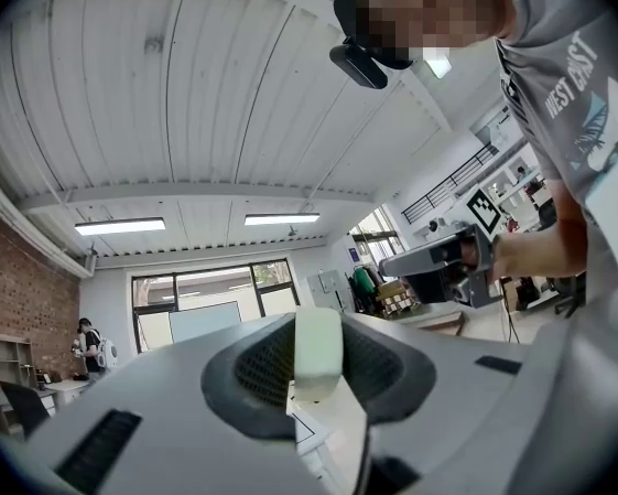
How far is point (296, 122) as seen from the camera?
1419 mm

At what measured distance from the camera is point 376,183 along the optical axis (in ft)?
9.732

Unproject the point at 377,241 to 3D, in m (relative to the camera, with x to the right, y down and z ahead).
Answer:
(2.863, -0.209, 6.667)

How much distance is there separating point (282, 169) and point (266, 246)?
2227 millimetres

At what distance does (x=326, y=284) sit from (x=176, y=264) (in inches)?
126.13

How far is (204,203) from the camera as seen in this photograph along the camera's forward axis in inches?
78.66

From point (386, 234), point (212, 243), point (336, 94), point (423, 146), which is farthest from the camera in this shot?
point (386, 234)

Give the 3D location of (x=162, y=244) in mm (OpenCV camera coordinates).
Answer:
(-2648, -17, 2438)

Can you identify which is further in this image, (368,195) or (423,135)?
(368,195)

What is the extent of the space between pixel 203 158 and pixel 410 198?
29.841ft

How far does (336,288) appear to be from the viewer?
382.3 centimetres

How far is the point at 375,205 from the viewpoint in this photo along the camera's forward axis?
133.03 inches

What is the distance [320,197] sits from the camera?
2.518 meters

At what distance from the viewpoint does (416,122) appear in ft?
5.690

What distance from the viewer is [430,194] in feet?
22.557

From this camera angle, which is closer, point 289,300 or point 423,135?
point 423,135

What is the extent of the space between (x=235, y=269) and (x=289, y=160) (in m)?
2.853

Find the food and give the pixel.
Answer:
(317, 348)
